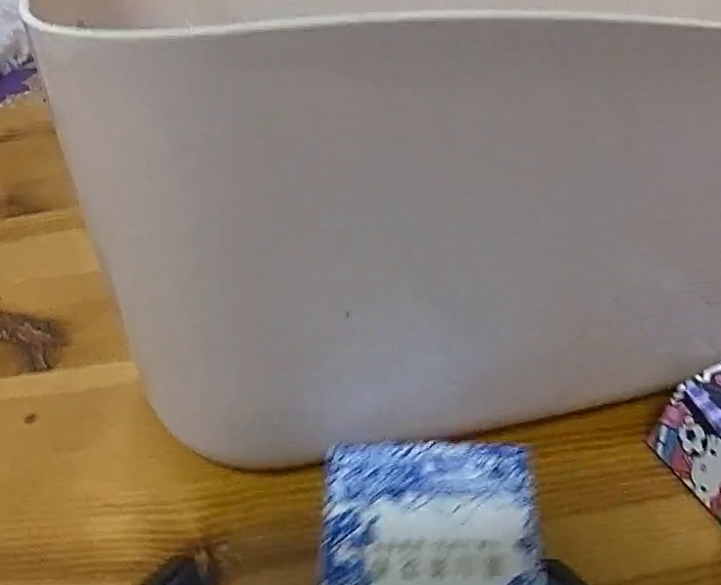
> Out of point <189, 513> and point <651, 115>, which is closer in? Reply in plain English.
Between point <651, 115> and point <189, 513>, the nearer to the camera turns out to be point <651, 115>.
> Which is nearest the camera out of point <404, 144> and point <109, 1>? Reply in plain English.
Of point <404, 144> and point <109, 1>, the camera is closer to point <404, 144>.
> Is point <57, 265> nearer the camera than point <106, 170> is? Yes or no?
No.
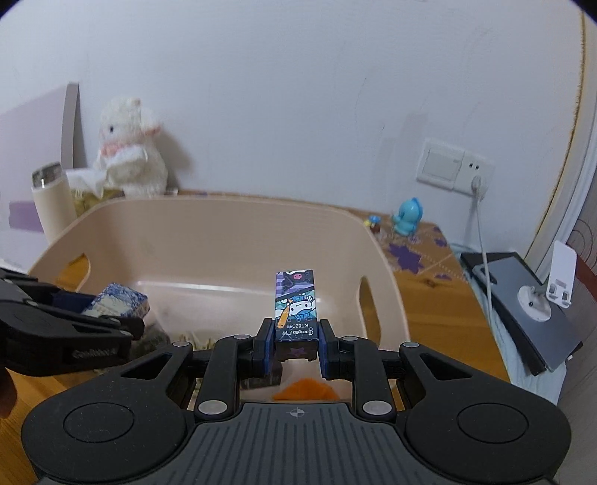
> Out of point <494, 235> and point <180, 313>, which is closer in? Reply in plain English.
Between point <180, 313> and point <494, 235>, the nearer to the camera turns out to be point <180, 313>.
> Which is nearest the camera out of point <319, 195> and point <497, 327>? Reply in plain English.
Of point <319, 195> and point <497, 327>, the camera is closer to point <497, 327>.
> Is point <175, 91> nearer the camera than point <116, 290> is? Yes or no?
No.
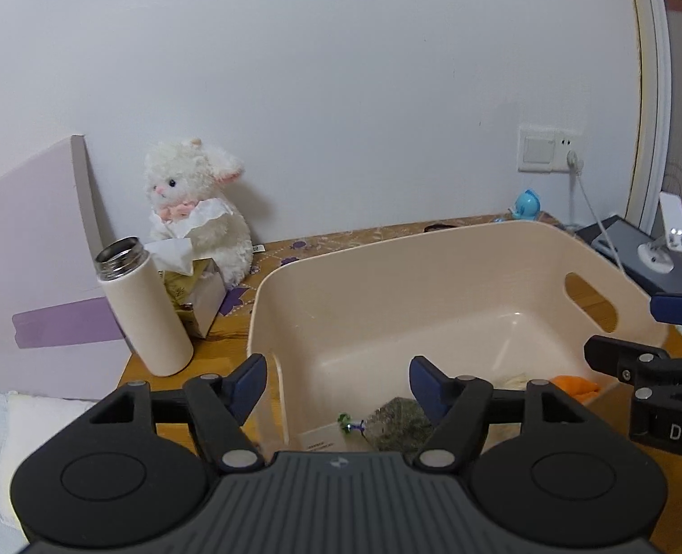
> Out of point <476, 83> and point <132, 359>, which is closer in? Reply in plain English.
Between point <132, 359> and point <476, 83>, the nearer to the camera turns out to be point <132, 359>.
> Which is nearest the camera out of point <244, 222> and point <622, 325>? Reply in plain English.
Of point <244, 222> and point <622, 325>, the camera is closer to point <622, 325>.
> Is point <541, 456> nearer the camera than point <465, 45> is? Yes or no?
Yes.
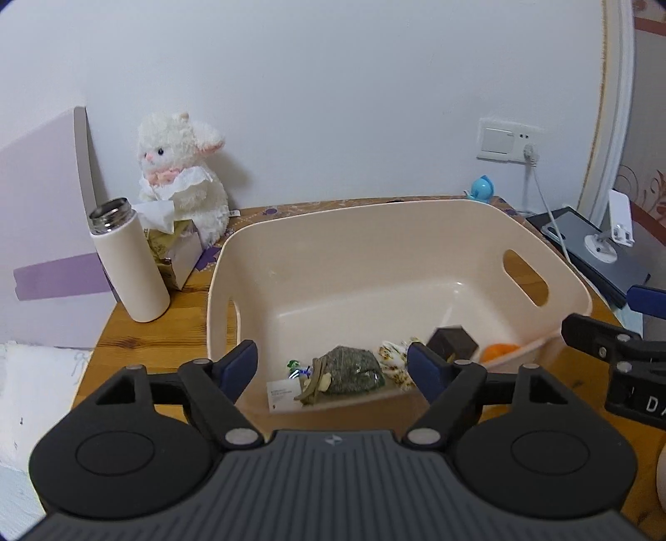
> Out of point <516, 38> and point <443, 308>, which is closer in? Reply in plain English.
Between point <443, 308> and point <516, 38>, the nearer to the camera turns out to be point <443, 308>.
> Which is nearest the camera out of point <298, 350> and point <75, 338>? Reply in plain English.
Of point <298, 350> and point <75, 338>, the camera is closer to point <298, 350>.
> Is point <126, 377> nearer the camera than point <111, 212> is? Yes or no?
Yes.
